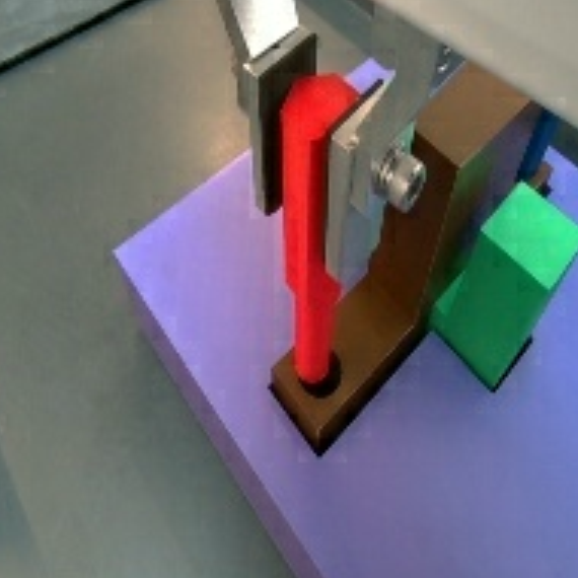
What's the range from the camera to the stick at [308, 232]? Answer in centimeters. Approx. 14.7 cm
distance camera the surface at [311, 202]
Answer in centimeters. Approx. 14.0 cm
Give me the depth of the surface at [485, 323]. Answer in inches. Approx. 7.9 in
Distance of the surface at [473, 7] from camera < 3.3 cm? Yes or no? No
